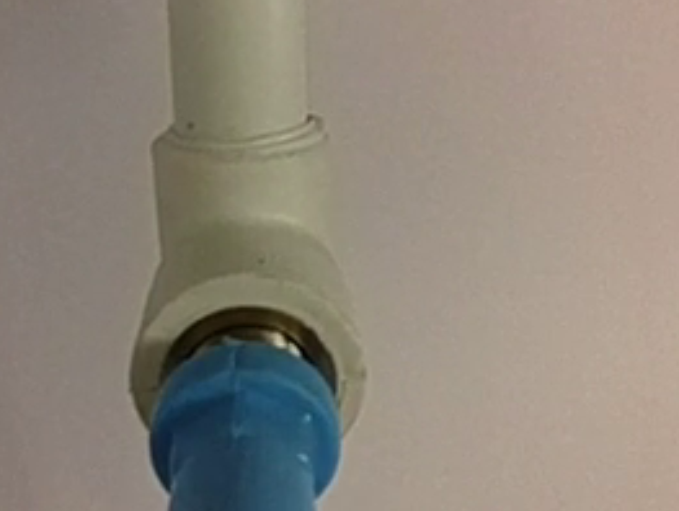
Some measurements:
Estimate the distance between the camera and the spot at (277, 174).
6.2 inches

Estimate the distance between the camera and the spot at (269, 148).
6.2 inches

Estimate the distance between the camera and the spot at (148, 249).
22.2 inches

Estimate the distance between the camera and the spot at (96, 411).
21.6 inches

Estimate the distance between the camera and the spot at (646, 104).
25.2 inches

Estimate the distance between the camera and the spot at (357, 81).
23.5 inches

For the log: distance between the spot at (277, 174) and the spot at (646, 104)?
21.6 inches

